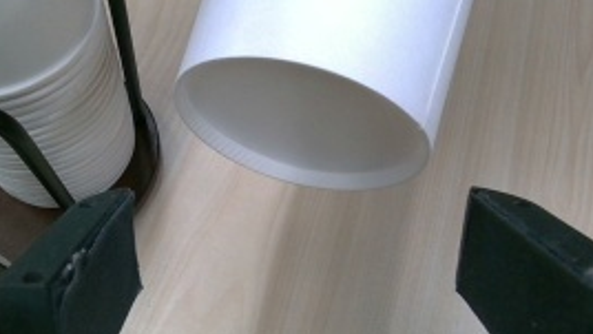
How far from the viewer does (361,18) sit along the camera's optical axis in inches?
3.16

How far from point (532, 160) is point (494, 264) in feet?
0.787

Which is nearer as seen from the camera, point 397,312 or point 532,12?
point 397,312

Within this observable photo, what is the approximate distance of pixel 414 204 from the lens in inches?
10.91

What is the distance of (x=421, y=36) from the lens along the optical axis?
8.5cm

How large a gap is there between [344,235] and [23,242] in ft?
0.534

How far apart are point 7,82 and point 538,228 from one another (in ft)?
0.483

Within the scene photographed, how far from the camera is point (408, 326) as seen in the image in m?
0.247

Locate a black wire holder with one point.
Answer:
(127, 45)

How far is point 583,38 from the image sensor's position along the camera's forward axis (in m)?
0.358

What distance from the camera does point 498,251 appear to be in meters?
0.089

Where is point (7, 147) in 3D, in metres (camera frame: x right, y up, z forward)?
(-0.108, 0.008, 0.170)

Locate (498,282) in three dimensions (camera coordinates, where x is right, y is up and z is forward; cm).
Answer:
(3.6, -2.1, 8.9)

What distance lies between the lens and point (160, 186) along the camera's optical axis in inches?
9.99

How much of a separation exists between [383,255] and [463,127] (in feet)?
0.332

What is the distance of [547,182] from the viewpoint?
0.300 meters

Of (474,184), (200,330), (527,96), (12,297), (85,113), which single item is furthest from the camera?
(527,96)

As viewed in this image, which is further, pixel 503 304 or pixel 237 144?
pixel 237 144
